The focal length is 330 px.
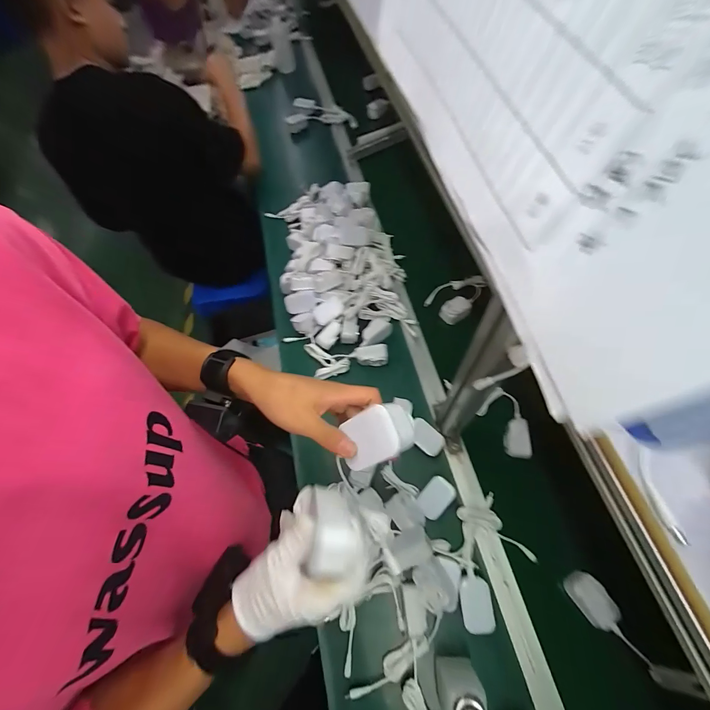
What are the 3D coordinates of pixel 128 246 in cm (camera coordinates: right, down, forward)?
(-76.3, -36.7, 111.5)

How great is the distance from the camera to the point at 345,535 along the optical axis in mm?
261

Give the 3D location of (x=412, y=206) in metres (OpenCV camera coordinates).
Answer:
(0.191, -0.492, 1.098)

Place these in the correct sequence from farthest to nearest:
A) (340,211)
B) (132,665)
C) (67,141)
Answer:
(67,141) > (340,211) > (132,665)

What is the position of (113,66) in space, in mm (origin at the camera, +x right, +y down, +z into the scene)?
(-571, -683, 784)

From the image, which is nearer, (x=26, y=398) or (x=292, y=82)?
(x=26, y=398)

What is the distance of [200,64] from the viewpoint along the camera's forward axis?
1269mm

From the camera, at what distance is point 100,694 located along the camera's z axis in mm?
292

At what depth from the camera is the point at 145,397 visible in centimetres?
28.1

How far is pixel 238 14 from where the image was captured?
1752 mm

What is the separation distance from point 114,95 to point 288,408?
112.1 cm

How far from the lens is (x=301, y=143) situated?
1182mm

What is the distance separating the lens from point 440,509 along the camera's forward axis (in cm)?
57.6

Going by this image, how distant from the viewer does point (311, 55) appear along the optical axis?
4.733 ft

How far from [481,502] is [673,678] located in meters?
0.32

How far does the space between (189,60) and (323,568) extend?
175.0 cm

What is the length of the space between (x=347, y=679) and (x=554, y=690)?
1.028 ft

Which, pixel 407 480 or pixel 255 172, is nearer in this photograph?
pixel 407 480

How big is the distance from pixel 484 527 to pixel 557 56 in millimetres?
633

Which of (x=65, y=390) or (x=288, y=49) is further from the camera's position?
(x=288, y=49)

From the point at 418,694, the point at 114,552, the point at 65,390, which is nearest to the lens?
the point at 65,390

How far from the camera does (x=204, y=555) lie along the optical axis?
0.33 metres

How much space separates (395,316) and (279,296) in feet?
1.10
